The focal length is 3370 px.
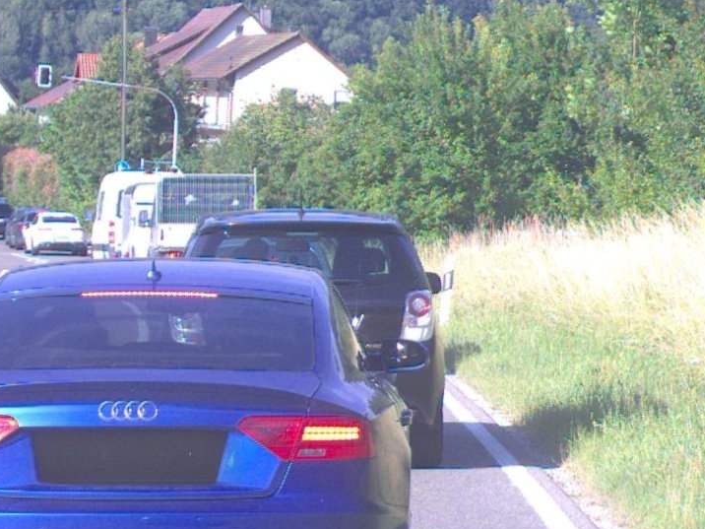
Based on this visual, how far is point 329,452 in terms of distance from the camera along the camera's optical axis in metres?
10.8

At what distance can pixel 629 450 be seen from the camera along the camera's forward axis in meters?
20.3

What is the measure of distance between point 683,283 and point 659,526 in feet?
62.7

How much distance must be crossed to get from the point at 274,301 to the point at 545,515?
6.47m

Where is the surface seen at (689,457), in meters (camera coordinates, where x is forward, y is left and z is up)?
(19.19, -1.92, -1.10)

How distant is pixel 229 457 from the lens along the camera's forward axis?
35.3 ft

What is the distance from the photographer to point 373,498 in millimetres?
10778

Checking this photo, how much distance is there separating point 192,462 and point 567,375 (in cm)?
1875

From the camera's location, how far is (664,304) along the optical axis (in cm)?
3526

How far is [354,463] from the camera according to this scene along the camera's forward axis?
1086cm

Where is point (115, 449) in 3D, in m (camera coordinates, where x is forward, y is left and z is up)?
(10.75, 0.75, -0.58)

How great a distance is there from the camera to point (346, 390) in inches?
431

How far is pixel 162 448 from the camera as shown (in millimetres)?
10734

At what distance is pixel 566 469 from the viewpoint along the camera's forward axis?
21.2m

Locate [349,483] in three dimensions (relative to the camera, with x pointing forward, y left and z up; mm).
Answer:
(10753, 12, -693)
